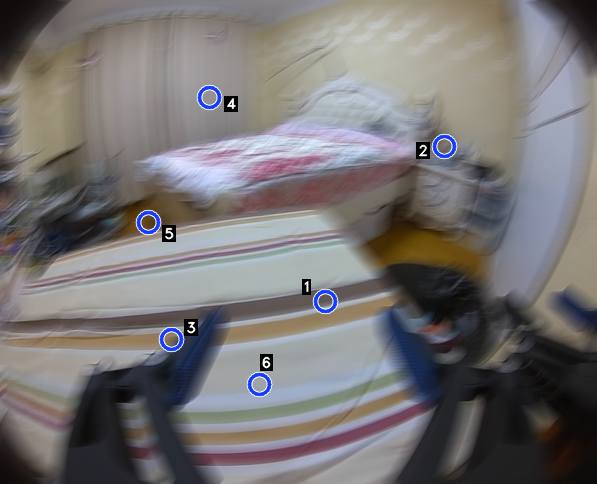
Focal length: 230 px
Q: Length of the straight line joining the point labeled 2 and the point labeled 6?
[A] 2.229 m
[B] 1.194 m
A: A
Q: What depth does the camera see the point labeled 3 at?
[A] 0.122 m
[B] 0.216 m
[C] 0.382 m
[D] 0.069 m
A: B
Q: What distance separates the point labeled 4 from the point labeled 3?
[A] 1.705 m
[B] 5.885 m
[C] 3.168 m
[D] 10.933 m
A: C
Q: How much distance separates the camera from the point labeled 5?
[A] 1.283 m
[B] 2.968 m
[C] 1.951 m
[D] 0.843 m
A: C
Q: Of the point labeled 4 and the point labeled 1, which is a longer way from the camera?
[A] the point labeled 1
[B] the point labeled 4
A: B
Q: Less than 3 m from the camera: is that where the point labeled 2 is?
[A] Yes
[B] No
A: A
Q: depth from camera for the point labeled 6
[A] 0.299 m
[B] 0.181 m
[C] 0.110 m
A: B
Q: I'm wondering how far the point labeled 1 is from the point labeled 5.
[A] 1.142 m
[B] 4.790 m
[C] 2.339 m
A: C
